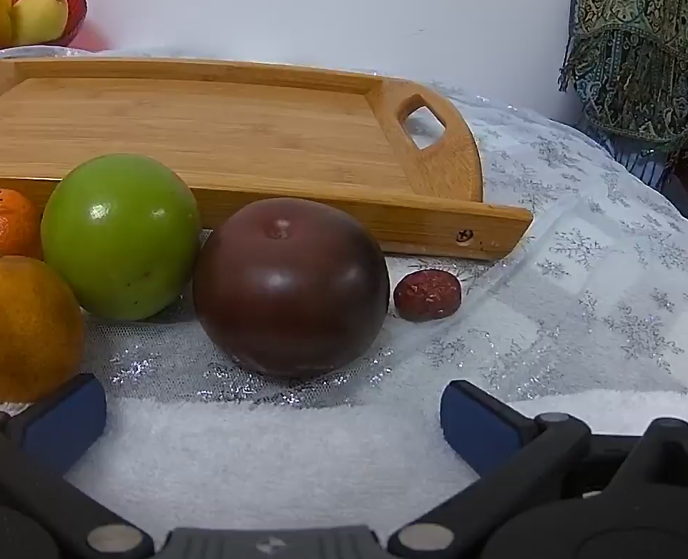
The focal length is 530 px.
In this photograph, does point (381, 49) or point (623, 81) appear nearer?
point (623, 81)

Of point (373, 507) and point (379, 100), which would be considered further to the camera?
point (379, 100)

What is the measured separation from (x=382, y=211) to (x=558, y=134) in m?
0.417

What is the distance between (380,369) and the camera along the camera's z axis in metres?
0.180

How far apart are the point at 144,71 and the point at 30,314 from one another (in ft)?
1.122

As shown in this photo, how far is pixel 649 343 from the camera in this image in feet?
0.717

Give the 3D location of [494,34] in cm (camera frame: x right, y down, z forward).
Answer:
(23.5, -36.0, 71.8)

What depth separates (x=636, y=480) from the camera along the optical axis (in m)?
0.071

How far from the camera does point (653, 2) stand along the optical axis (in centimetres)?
54.9

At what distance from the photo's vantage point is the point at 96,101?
0.342m

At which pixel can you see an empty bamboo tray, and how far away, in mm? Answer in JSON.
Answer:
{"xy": [164, 131], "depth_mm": 305}

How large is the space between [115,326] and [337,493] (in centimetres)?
9.9

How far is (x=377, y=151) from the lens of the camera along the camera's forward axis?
0.319 meters

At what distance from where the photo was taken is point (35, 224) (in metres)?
0.187

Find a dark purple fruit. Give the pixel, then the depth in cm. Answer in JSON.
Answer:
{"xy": [290, 288], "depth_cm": 15.2}

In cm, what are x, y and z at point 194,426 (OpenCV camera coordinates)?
(-4.1, 4.1, 14.0)

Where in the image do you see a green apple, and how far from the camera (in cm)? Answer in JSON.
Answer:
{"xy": [120, 236], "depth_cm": 15.5}

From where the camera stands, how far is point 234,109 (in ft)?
1.158

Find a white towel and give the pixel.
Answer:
[635, 423]

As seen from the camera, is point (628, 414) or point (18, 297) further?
point (628, 414)

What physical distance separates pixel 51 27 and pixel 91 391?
581mm
